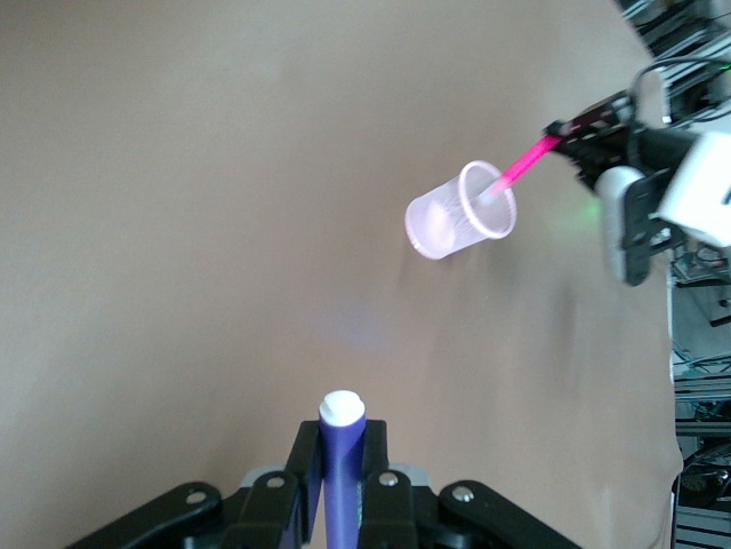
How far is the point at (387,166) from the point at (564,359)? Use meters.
0.395 m
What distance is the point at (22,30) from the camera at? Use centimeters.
34.4 cm
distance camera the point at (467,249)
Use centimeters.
59.6 cm
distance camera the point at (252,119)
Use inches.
17.7 in
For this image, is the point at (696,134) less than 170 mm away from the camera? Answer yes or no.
no
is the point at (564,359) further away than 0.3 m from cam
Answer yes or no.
yes
